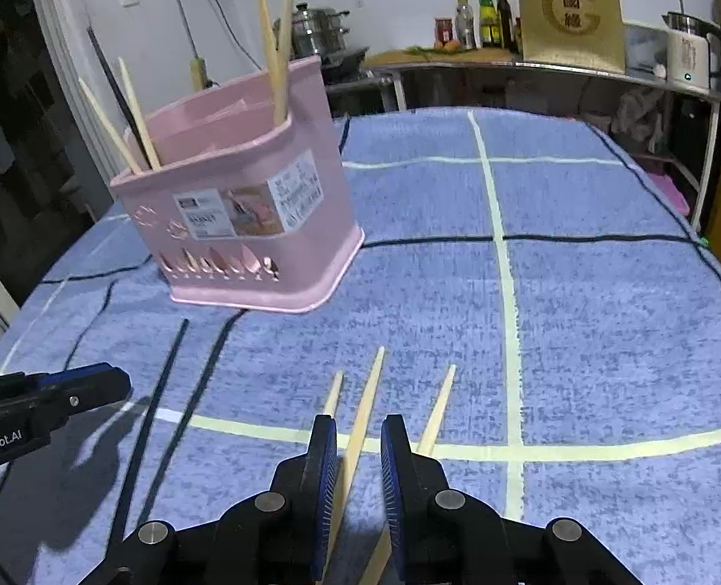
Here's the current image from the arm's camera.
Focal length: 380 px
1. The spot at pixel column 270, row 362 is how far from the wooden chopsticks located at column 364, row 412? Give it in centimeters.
6.7
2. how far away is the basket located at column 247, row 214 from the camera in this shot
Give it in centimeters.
19.9
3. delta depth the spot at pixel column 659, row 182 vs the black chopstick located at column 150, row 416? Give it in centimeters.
80.2
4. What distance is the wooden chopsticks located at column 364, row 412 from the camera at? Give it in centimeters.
16.9
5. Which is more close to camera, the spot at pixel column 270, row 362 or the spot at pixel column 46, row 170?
spot at pixel column 270, row 362
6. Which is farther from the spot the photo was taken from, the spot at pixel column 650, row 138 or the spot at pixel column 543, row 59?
spot at pixel column 650, row 138
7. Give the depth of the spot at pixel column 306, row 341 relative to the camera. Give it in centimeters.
21.2
